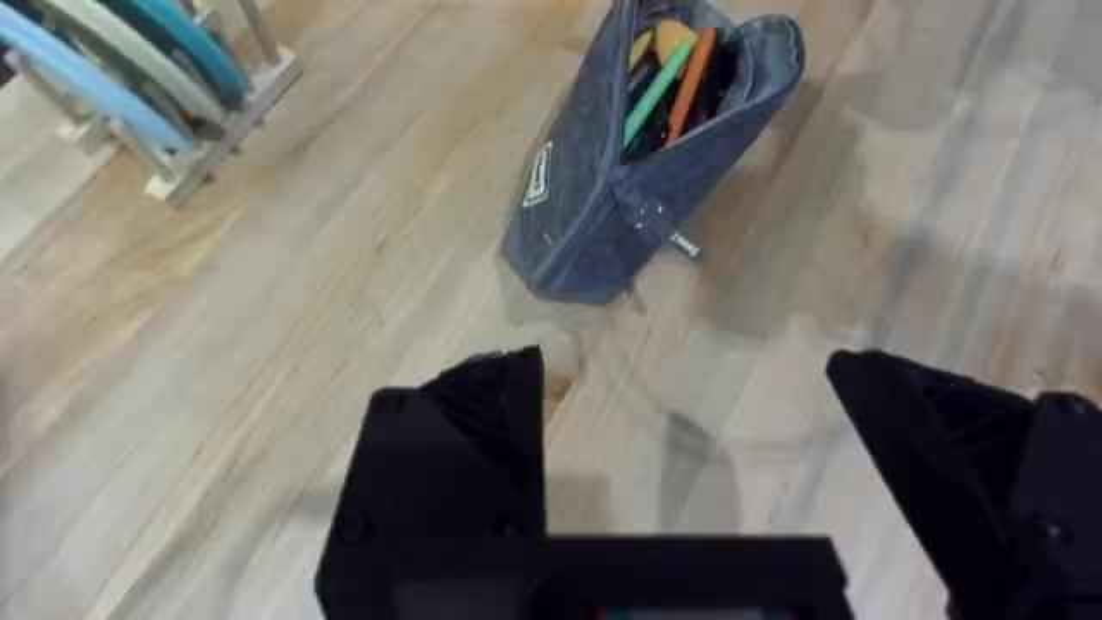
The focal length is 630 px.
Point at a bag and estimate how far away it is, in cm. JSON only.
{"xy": [606, 205], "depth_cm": 32.5}
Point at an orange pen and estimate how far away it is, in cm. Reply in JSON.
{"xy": [701, 54], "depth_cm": 40.7}
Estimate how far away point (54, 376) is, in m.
0.347
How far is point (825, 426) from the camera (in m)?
0.386
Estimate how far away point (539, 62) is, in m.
0.449
